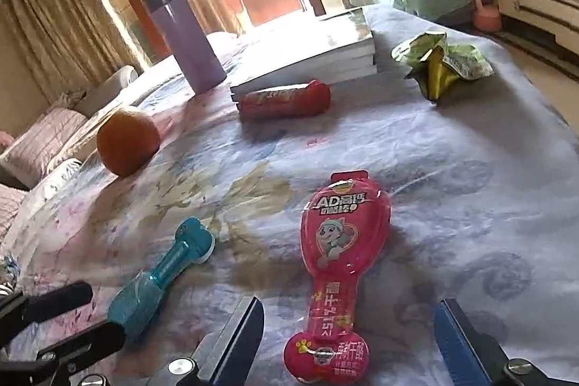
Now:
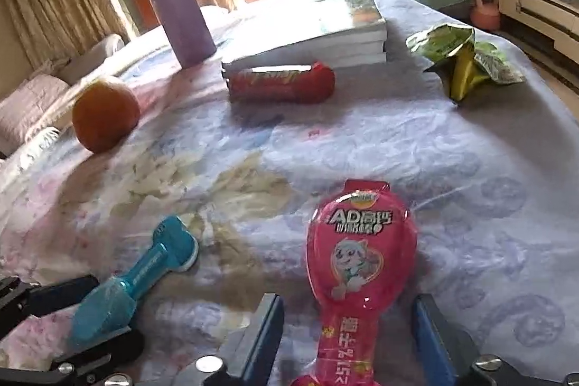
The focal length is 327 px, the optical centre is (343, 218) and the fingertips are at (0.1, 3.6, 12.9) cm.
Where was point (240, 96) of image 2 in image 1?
[248, 116]
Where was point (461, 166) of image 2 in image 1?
[435, 155]
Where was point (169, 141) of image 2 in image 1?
[188, 161]
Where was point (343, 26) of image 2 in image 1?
[337, 44]
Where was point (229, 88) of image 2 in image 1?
[239, 109]
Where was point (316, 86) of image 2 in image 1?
[313, 101]
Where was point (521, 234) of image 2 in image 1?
[487, 206]
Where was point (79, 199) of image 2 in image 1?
[108, 217]
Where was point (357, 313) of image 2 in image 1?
[339, 278]
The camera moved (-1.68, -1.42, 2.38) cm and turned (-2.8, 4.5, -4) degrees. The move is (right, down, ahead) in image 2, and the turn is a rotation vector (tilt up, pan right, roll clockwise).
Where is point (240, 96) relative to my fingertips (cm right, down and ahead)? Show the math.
In image 1: (248, 116)
Lens distortion: too large to triangulate
Estimated depth: about 25.0 cm
Right of the camera: about -8.6 cm
Down from the camera: about -10.2 cm
From the fingertips = (right, down, depth) - fingertips = (-8.6, -10.2, 25.0) - (0.1, 3.6, 12.9) = (-8.7, -13.8, 12.1) cm
Between the fingers? no
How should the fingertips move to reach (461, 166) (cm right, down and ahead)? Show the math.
In image 1: (435, 155)
Lens distortion: small
Without the rotation = (435, 155) rotated by (2.8, -4.5, 4) degrees = (413, 145)
Shift in x = 413 - 461 = -48 px
Pixels from centre = 413 - 343 = 70 px
Depth = (focal length * move right - pixels from centre * move ahead) / shift = (327 * (-1.68) - 70 * 2.38) / (-48) = (-549.36 - 166.6) / (-48) = -715.96 / (-48) = 14.9 cm
Right of the camera: about 5.7 cm
Down from the camera: about -2.5 cm
From the fingertips = (right, down, depth) - fingertips = (5.7, -2.5, 14.9) - (0.1, 3.6, 12.9) = (5.6, -6.1, 2.0) cm
Between the fingers? no
